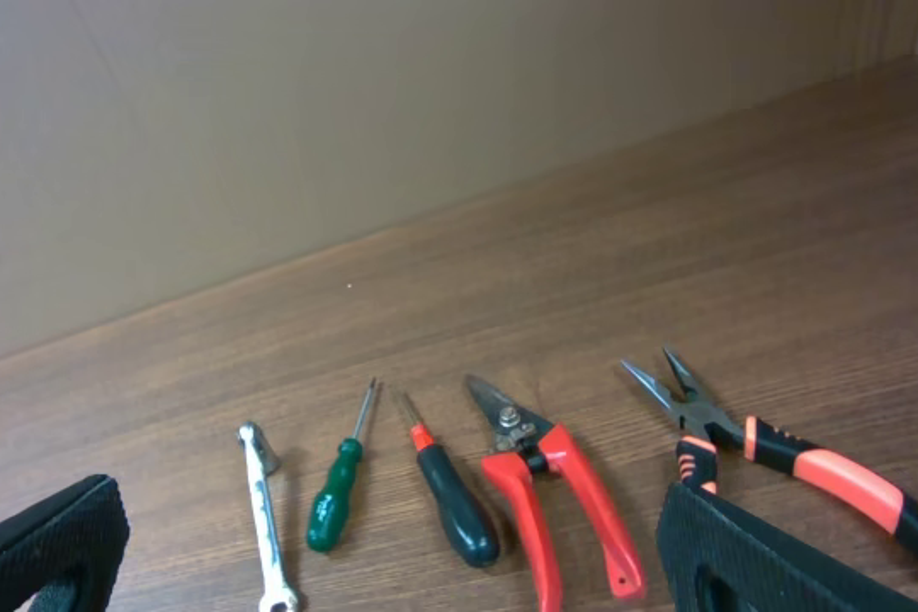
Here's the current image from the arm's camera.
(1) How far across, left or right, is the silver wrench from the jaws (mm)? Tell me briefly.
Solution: Around 84 millimetres left.
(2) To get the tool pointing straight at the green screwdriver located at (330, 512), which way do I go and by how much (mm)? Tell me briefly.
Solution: Correction is 34 millimetres left and 157 millimetres down.
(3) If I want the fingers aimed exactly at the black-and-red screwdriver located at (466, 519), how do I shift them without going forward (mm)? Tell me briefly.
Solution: The offset is 36 millimetres right and 135 millimetres down.
